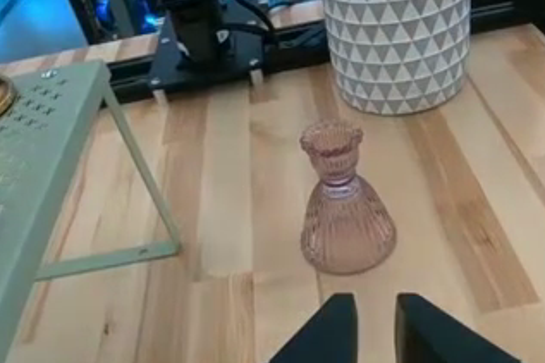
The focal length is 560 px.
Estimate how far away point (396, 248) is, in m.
0.40
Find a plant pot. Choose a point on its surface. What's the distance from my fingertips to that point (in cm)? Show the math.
Where the fingertips would meet: at (378, 324), depth ≈ 11.0 cm
Plant pot: at (394, 14), depth ≈ 45.4 cm
Forward = object depth - fingertip depth = 45.4 - 11.0 = 34.4 cm
Right of the fingertips ≈ 4.5 cm
Down from the fingertips ≈ -19.2 cm
Total distance = sqrt(forward^2 + right^2 + down^2) = sqrt(34.4^2 + 4.5^2 + (-19.2)^2) = 39.7 cm
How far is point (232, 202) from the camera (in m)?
0.47
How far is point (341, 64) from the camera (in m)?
0.52
